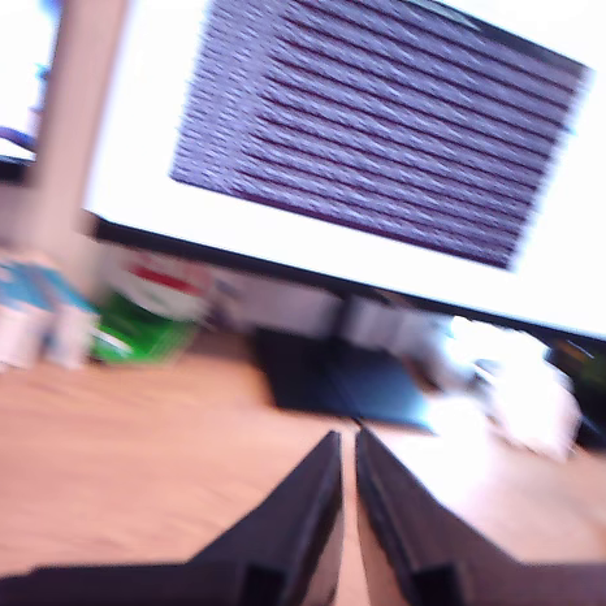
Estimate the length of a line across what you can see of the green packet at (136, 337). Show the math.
Real size ≈ 6.8 cm
Edge pixels: (99, 323), (175, 352)
Apparent size = sqrt((175 - 99)^2 + (352 - 323)^2) = 81 px
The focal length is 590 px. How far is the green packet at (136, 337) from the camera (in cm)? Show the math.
Distance = focal length * real size / apparent size = 590 * 6.8 / 81 = 49.5 cm
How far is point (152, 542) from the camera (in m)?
0.321
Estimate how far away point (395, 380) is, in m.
0.619
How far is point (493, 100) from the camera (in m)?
0.531
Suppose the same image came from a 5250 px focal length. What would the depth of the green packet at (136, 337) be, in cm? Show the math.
Distance = focal length * real size / apparent size = 5250 * 6.8 / 81 = 440.7 cm
